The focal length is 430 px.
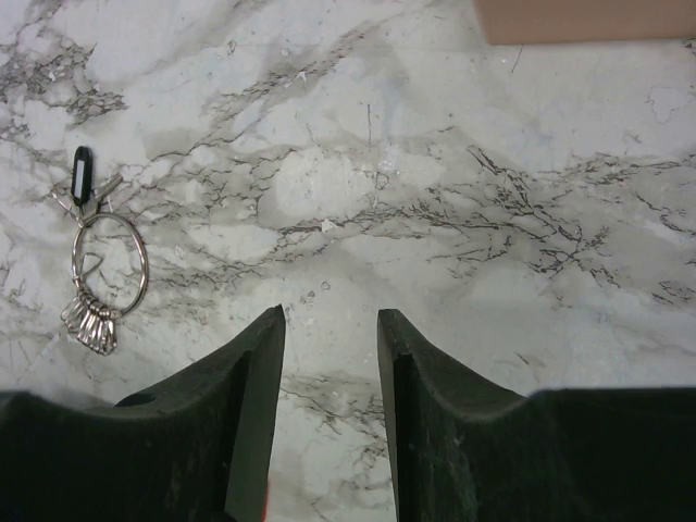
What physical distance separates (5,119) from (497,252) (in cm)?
43.3

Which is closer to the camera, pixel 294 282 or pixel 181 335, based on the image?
pixel 294 282

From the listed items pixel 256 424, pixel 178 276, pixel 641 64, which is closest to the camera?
pixel 256 424

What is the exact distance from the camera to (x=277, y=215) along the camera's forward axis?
0.900 ft

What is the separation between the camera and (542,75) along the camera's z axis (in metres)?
0.205

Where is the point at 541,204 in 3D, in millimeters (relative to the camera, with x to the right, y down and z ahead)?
(95, -29, 211)

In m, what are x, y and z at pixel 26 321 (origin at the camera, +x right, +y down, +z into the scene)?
(-0.306, 0.055, 0.401)

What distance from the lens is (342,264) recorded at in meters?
0.259

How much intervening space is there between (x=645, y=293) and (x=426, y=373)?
6.48 inches

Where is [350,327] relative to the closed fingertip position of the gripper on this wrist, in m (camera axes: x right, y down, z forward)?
(0.007, 0.021, 0.113)

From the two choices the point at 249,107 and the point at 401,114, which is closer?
the point at 401,114

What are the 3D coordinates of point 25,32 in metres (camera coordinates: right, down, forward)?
(-0.272, -0.193, 0.355)

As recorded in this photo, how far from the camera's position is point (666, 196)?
0.190 metres

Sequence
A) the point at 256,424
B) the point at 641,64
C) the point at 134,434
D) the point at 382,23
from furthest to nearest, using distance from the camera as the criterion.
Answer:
the point at 382,23
the point at 641,64
the point at 256,424
the point at 134,434

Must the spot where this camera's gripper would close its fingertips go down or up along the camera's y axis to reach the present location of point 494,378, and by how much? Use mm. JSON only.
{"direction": "down", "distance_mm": 44}

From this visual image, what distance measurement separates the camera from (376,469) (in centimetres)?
26.5

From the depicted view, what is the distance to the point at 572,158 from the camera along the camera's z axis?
203mm

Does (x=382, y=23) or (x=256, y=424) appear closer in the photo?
(x=256, y=424)

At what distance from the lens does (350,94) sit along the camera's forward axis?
0.245 meters

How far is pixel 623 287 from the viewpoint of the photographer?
0.201 metres

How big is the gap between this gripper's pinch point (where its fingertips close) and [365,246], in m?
0.108

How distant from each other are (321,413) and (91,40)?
326mm

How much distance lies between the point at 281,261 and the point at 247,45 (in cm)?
13.9

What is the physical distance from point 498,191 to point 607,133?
0.054 metres

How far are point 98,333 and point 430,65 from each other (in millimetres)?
320

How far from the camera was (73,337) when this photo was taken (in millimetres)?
374

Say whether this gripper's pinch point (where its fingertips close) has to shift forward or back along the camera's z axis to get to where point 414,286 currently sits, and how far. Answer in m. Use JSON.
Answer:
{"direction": "forward", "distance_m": 0.093}
